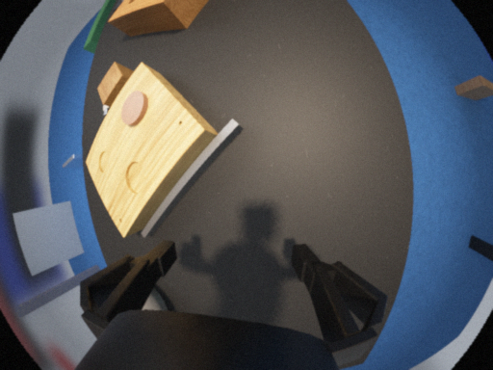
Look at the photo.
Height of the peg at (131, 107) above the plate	9 millimetres
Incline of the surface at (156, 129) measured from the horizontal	0 degrees
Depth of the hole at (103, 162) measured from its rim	5 millimetres
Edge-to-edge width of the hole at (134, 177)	41 millimetres
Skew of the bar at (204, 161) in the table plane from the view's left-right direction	45 degrees
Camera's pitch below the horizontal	76 degrees
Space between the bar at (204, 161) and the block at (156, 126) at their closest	4 millimetres
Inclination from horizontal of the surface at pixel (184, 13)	90 degrees
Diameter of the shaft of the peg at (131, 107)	45 millimetres
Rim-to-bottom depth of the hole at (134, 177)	6 millimetres
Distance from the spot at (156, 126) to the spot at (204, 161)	71 millimetres
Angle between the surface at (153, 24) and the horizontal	90 degrees
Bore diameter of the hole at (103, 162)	34 millimetres
